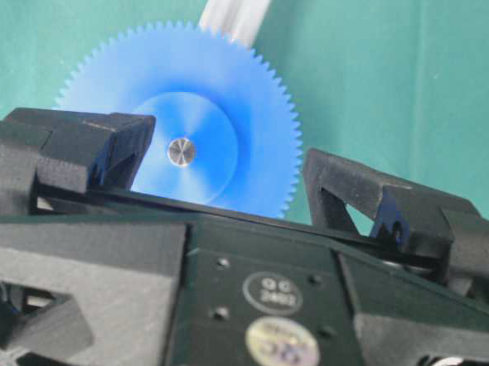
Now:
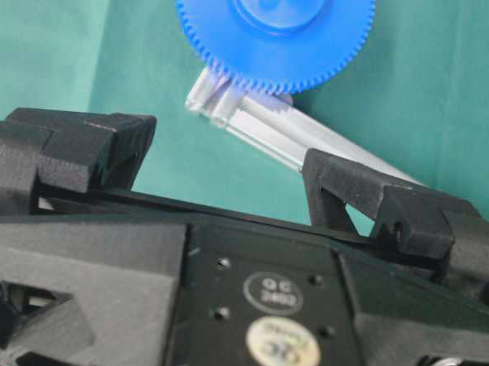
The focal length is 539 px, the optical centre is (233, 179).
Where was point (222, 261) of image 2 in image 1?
moved
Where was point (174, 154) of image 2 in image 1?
hidden
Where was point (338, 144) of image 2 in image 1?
hidden
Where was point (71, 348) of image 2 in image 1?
moved
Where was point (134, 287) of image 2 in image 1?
moved
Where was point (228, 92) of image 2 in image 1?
hidden
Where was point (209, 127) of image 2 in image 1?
hidden
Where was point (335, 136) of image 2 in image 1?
hidden
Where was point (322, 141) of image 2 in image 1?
hidden
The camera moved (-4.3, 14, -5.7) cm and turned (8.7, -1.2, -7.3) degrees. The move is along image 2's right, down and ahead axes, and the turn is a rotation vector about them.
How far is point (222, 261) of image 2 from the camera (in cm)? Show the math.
Same point in image 1: it moved, so can't triangulate
Depth ≈ 9.2 cm
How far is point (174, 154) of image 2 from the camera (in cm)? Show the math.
Same point in image 1: hidden, so can't triangulate
Depth ≈ 35.1 cm
